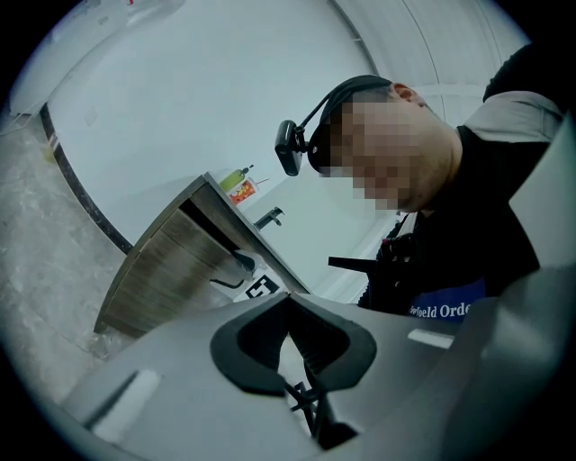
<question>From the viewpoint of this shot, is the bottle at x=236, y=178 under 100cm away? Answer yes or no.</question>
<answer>Yes.</answer>
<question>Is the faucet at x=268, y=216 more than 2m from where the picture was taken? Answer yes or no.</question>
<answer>No.</answer>
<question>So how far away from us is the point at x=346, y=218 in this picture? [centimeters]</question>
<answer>Maybe 159.0cm.</answer>
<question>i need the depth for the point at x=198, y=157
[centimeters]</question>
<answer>Somewhere near 60.3cm.</answer>
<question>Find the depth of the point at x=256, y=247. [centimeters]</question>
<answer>Depth: 35.7cm.</answer>
